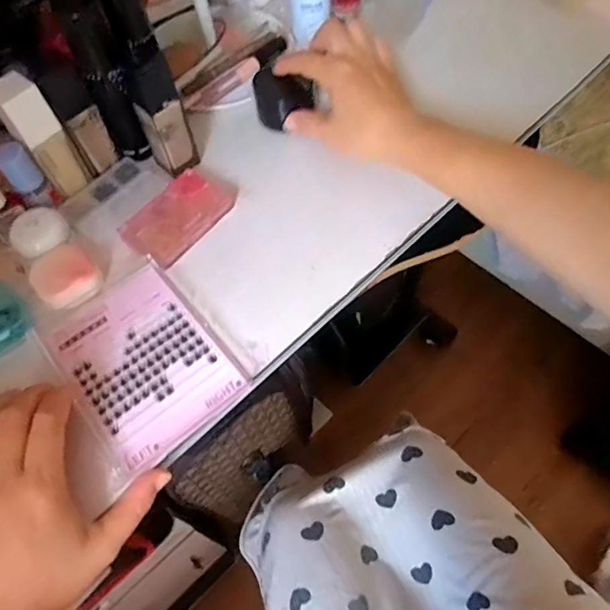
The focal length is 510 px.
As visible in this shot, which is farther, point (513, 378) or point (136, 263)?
point (513, 378)

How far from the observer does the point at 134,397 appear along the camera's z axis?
1.174 ft

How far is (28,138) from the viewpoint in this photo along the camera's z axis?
15.37 inches

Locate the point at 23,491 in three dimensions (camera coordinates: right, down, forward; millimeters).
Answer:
(-158, 105, 284)

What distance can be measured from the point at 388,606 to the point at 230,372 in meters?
0.350

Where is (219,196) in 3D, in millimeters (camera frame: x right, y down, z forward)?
(-74, -94, 441)

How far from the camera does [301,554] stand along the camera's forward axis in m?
0.548

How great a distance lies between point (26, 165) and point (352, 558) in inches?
19.83

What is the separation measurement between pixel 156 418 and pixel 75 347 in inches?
3.49

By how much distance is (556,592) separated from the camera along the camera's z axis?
0.501 meters

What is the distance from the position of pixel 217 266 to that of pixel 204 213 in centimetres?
5.1

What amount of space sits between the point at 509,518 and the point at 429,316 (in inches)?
26.71

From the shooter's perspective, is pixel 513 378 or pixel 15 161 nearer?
pixel 15 161

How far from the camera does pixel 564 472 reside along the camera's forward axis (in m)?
1.108

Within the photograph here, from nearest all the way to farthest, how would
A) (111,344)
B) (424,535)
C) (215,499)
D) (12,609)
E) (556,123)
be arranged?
(12,609), (111,344), (424,535), (215,499), (556,123)

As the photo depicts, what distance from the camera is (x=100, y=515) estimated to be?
310 millimetres

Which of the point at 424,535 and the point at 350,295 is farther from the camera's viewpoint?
the point at 424,535

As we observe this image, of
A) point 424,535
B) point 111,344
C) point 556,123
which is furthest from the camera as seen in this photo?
point 556,123

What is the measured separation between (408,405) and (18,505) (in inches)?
42.32

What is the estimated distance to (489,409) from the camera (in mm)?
1197

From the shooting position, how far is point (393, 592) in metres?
0.550

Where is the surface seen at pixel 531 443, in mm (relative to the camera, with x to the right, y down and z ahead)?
(513, 314, 1148)

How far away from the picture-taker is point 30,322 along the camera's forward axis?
38.9cm
